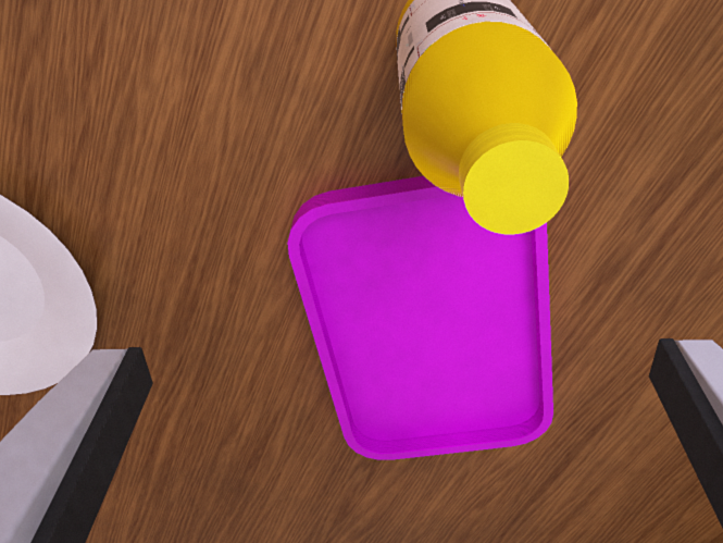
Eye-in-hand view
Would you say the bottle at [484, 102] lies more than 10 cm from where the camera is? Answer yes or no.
yes
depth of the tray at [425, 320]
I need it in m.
~0.424 m
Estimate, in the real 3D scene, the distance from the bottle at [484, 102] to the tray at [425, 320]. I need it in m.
~0.245 m
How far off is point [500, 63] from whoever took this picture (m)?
~0.200 m
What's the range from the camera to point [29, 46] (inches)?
~13.0 in
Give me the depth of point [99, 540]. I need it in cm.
~57.9 cm
